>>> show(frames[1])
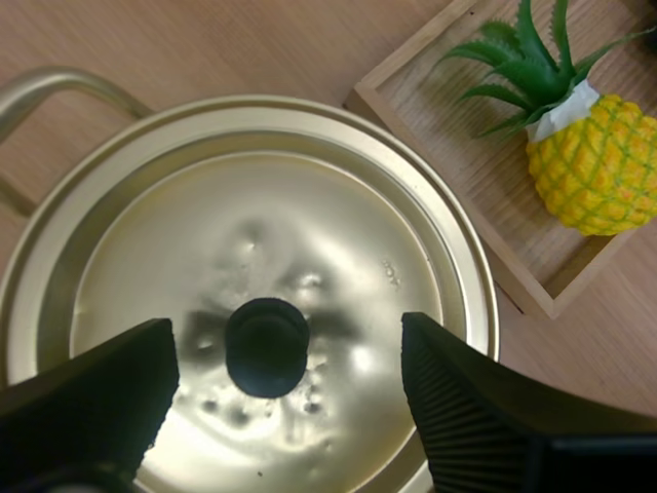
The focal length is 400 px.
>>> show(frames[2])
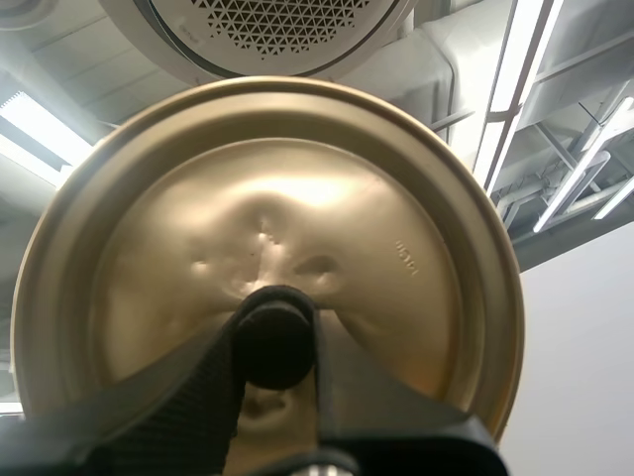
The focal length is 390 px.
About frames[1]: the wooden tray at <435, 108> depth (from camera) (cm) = 21.9
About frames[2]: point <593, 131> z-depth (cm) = 375.9
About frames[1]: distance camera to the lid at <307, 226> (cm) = 14.2
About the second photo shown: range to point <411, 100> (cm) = 236.5
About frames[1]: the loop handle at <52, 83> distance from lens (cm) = 19.5
